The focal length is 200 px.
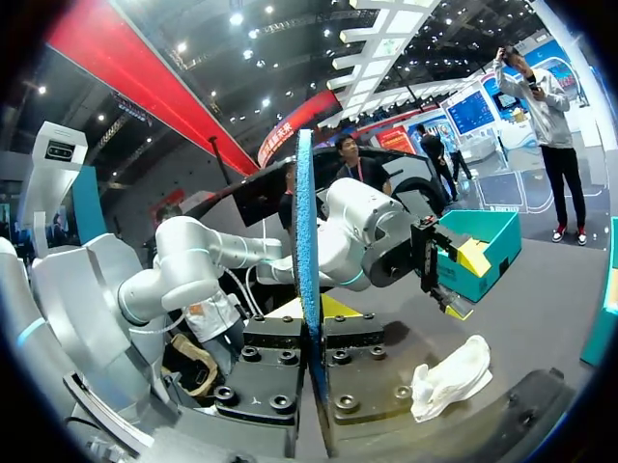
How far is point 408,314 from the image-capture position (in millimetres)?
547

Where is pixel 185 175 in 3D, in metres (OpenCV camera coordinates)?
(-3.912, -1.450, 5.301)

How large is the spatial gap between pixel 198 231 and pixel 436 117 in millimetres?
8227

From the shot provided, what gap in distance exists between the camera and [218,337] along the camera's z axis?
115.1 cm

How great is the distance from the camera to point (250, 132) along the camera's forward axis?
6014 mm

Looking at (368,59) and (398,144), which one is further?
(398,144)

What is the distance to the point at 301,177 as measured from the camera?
0.10m

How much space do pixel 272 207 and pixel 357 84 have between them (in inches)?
228.19

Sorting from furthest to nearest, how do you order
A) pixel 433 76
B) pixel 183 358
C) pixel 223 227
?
pixel 433 76, pixel 223 227, pixel 183 358

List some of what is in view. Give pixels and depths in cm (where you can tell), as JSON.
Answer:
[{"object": "sneaker", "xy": [449, 379]}, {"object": "insole", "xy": [306, 213], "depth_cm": 9.6}]

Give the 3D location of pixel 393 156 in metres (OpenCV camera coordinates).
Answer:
(1.164, -0.954, 2.715)

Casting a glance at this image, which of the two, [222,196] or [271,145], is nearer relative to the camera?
[222,196]

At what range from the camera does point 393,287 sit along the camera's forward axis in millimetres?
751

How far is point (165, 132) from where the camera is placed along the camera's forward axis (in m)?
4.25

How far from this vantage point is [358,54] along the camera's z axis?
4629 millimetres

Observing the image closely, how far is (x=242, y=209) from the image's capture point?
2.70 m

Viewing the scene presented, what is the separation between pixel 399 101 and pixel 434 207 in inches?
232.88

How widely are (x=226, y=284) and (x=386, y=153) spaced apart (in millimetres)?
2854
